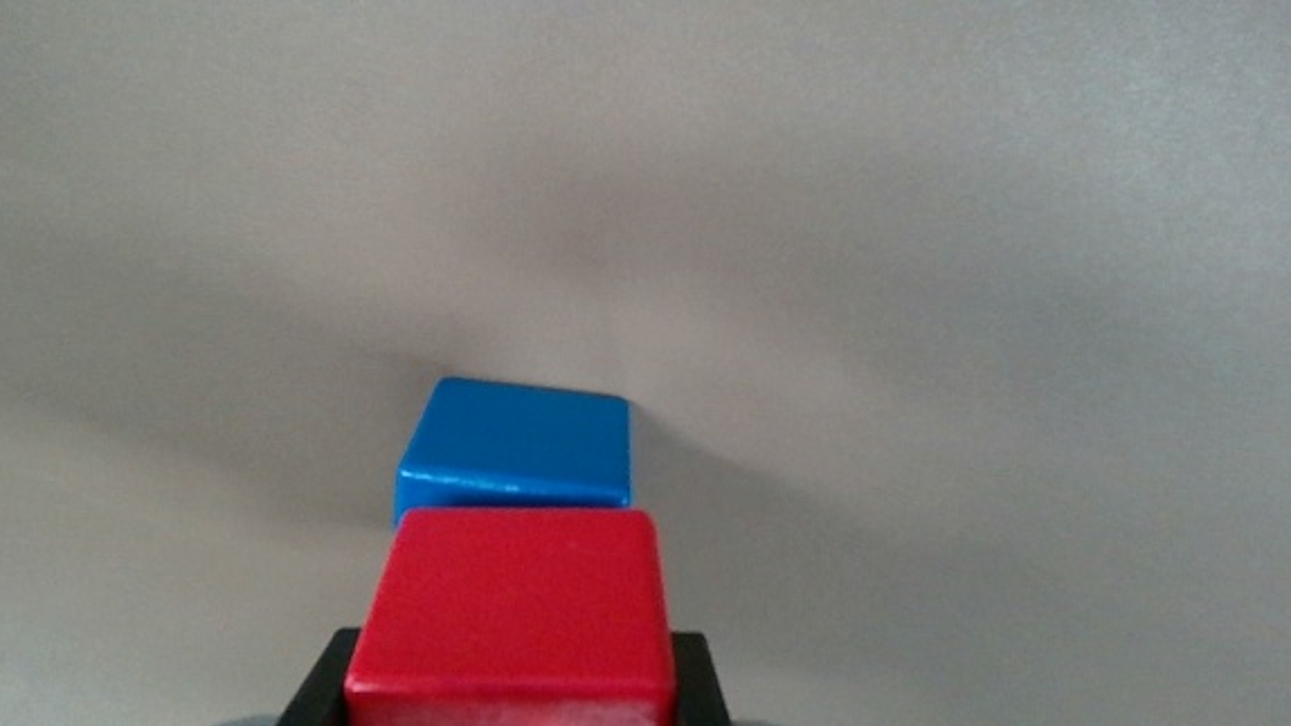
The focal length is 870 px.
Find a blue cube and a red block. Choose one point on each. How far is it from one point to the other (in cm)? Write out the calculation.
Blue cube: pixel (513, 446), depth ≈ 19.7 cm
Red block: pixel (509, 688), depth ≈ 13.6 cm
Difference in the image plane ≈ 3.2 cm
Depth difference = 19.7 − 13.6 = 6.1 cm
Total distance = √(difference in the image plane² + depth difference²) = √(3.2² + 6.1²) = 6.9 cm
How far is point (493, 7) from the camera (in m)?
0.190
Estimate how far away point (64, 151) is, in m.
0.206
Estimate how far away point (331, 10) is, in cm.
19.1
